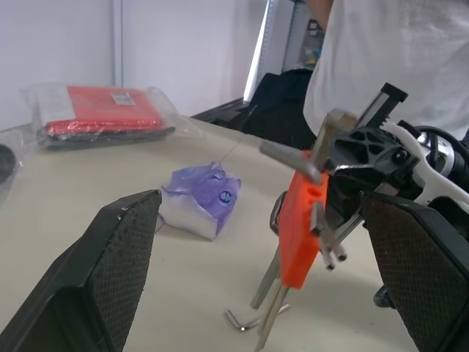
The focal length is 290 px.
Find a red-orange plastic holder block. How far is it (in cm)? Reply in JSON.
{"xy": [298, 243], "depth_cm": 8.7}
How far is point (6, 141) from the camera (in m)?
0.48
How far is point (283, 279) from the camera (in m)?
0.10
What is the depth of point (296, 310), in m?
0.31
